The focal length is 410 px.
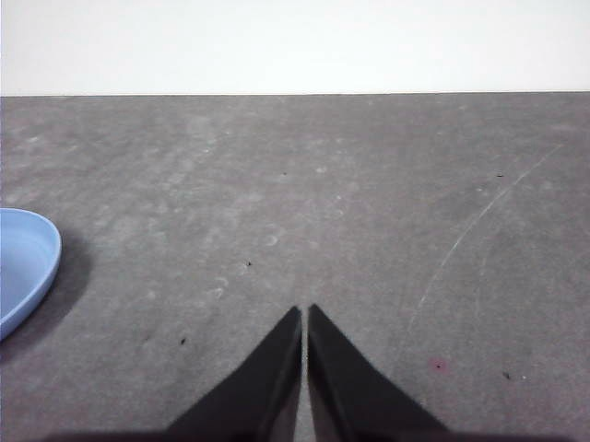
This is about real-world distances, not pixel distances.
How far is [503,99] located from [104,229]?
57.8 centimetres

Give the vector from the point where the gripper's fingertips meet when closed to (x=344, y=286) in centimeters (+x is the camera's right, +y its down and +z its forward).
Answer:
(3.0, 2.0, 18.1)

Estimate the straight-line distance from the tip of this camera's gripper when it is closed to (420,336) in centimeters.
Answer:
16.4

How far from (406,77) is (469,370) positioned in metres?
0.531

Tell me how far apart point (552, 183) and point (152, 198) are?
1.322ft

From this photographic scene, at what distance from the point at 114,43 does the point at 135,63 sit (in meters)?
0.041

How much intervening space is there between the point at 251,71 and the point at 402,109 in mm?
254

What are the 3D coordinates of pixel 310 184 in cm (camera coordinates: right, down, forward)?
(0.8, -3.7, 43.6)

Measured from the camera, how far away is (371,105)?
63.6 centimetres

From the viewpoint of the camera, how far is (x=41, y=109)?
683mm

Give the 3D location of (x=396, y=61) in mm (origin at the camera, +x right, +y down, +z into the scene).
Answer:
(148, -248, 652)

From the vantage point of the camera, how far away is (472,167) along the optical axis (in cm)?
45.4

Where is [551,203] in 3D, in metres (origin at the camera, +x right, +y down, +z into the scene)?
(0.231, -0.016, 0.388)

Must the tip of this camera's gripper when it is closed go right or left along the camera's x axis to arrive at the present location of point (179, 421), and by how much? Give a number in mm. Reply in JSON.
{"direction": "left", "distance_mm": 22}

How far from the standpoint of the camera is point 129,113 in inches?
25.51

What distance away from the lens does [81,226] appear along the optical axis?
38.6cm

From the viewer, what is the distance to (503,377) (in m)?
0.237

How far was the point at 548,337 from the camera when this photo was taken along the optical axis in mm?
259

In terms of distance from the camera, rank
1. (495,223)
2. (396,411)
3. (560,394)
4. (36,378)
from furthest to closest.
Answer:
1. (495,223)
2. (36,378)
3. (560,394)
4. (396,411)

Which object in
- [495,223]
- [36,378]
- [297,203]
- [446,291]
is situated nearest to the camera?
[36,378]

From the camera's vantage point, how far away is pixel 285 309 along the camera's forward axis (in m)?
0.287

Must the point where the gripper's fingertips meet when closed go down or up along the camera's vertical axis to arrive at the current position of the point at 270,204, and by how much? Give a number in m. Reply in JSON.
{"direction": "up", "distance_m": 0.044}

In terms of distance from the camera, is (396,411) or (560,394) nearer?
(396,411)

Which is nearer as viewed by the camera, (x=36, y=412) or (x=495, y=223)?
(x=36, y=412)

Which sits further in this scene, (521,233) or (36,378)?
(521,233)

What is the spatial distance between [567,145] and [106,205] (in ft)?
1.697

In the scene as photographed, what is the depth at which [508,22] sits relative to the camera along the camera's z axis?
1.991ft
